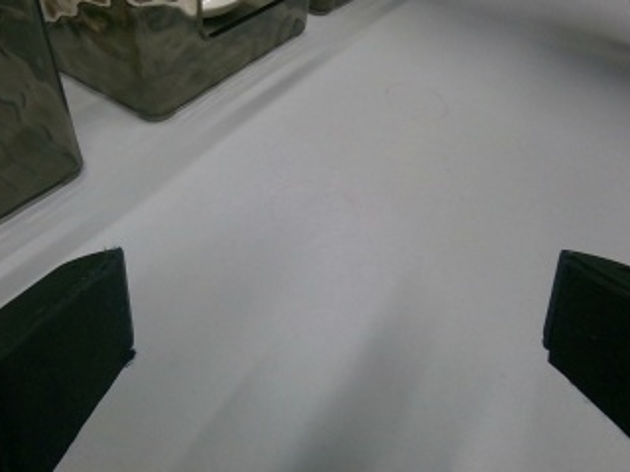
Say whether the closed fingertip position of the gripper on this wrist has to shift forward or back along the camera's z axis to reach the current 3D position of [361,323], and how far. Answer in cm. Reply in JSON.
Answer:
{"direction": "forward", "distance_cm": 4.8}

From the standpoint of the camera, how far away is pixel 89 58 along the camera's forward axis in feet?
0.67

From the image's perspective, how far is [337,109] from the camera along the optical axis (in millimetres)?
246

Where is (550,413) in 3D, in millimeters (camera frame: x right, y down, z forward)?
(83, 63, 153)

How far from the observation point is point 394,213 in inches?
7.93

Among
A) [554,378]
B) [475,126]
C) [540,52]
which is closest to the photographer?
[554,378]

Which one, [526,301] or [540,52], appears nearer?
[526,301]

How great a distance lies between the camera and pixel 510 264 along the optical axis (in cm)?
19.4

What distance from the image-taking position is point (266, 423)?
133mm

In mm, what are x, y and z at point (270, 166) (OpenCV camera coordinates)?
(-22, -34, 207)

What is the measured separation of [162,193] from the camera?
0.604ft

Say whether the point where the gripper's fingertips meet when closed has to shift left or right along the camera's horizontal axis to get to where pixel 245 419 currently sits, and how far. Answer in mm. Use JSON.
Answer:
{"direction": "left", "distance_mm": 27}

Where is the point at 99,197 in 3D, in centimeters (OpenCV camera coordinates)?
(-9.1, -1.6, 17.7)

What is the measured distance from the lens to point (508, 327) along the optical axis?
173mm

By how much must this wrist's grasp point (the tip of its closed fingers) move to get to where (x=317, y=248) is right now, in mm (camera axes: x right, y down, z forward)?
(-4, -2, 66)

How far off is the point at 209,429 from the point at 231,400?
0.01 m

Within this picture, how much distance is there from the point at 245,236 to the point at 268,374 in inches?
2.33

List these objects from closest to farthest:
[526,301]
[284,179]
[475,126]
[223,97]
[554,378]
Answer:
[554,378]
[526,301]
[284,179]
[223,97]
[475,126]

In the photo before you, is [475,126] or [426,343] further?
[475,126]

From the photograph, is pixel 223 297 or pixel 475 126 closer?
pixel 223 297

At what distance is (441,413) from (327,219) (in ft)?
0.29

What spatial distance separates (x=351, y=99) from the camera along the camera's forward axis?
0.837 feet

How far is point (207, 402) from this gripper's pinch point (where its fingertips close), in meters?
0.06

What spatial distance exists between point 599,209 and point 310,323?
0.576 feet

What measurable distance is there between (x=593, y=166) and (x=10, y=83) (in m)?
0.29

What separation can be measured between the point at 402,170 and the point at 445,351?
0.10m

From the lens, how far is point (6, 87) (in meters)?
0.14
